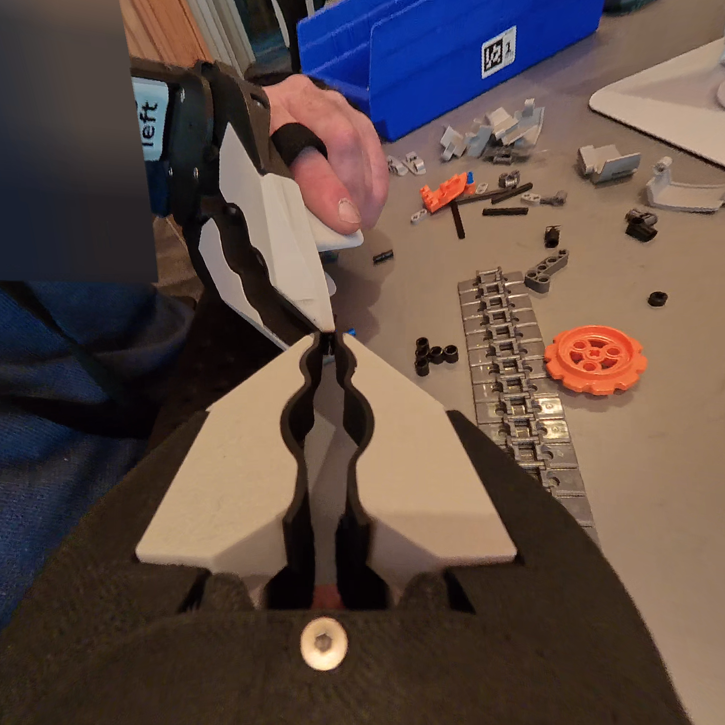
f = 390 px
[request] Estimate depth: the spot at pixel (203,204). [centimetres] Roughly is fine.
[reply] The camera is 19 cm from the spot at pixel (203,204).
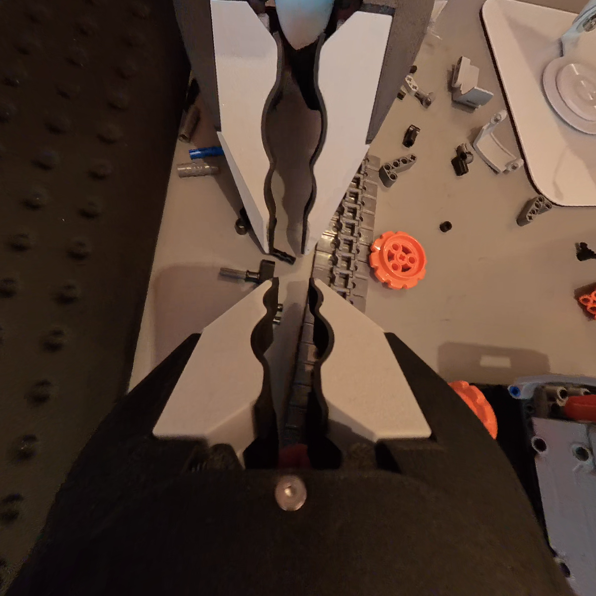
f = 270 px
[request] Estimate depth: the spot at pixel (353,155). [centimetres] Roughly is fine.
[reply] The camera is 13 cm from the spot at pixel (353,155).
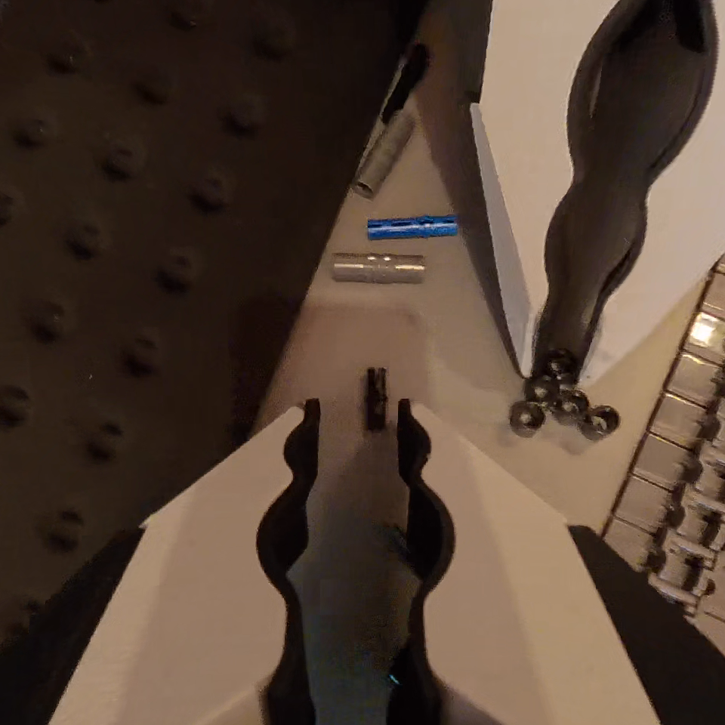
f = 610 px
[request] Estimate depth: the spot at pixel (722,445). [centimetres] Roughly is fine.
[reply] The camera is 16 cm from the spot at pixel (722,445).
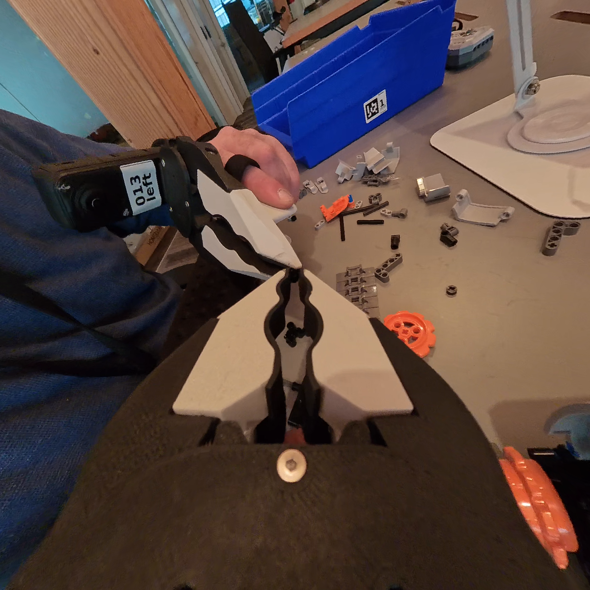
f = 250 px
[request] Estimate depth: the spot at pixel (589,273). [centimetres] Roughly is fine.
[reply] The camera is 17 cm from the spot at pixel (589,273).
